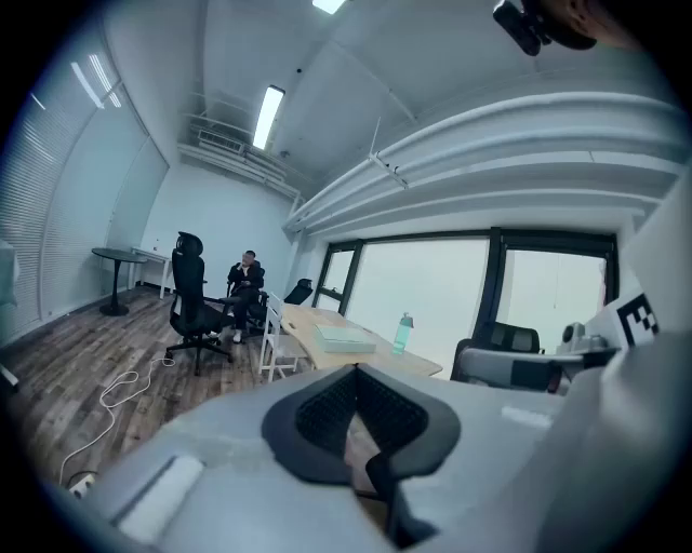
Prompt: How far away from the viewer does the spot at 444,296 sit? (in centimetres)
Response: 124.8 centimetres.

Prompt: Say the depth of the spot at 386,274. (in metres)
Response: 1.837 metres.

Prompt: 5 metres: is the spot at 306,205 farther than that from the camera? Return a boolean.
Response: False

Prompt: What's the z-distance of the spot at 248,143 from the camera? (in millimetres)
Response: 2191 millimetres.

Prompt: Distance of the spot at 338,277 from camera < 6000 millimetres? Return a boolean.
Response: True

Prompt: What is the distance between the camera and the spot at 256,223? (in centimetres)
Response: 304.6 centimetres.

